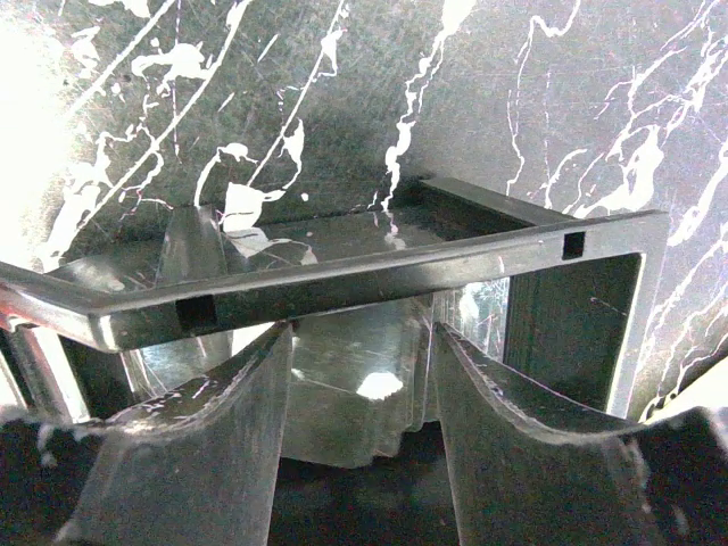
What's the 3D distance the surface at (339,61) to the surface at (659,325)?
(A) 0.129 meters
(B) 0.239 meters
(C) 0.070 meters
B
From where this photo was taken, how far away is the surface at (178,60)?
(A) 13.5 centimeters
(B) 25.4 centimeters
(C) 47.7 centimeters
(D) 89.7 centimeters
A
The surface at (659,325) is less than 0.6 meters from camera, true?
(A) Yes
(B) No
A
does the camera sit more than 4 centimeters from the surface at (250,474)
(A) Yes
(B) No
A
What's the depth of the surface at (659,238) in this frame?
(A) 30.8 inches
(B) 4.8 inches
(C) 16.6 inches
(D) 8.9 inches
B
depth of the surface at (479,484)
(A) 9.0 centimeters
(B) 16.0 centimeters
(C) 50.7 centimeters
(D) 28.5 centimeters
A
